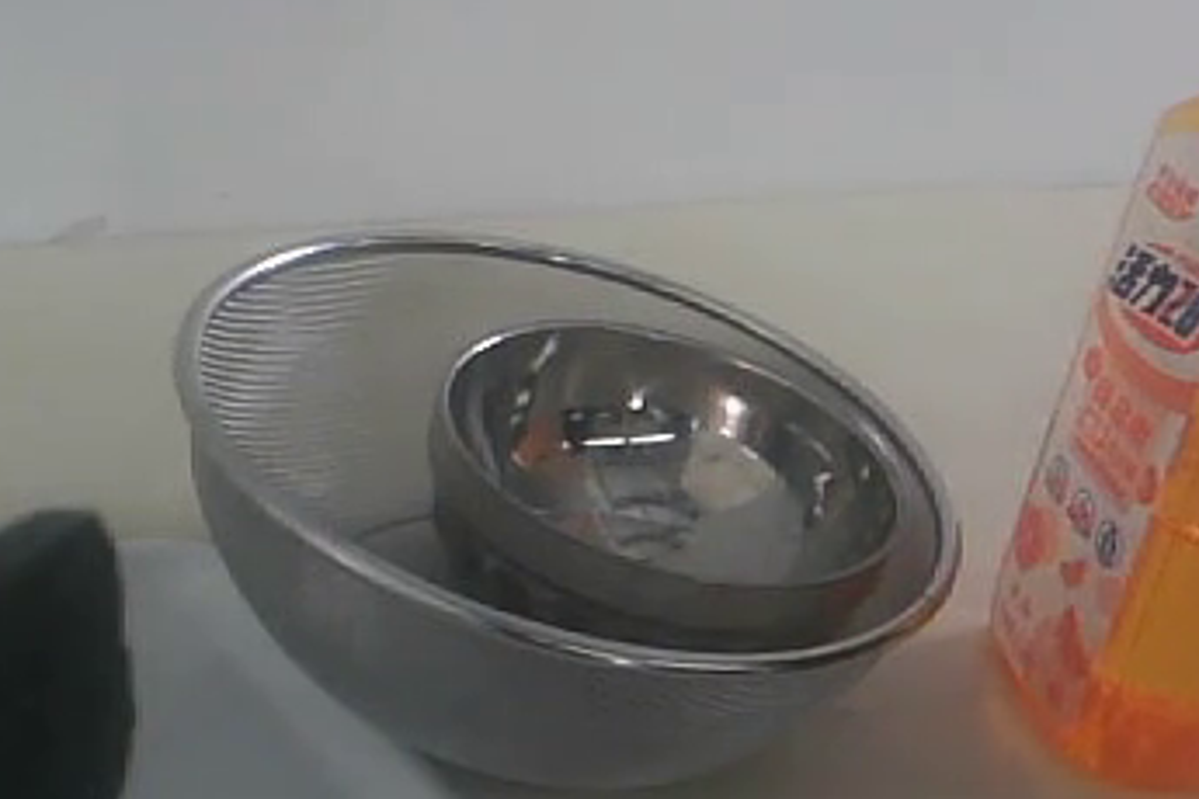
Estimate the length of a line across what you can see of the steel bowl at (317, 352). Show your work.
True size ≈ 18.0 cm
Edges: (182, 395), (900, 634)
Size in the image = √((900 - 182)² + (634 - 395)²) = 757 px
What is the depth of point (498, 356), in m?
0.474
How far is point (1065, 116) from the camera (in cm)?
106.6
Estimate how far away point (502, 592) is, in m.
0.421
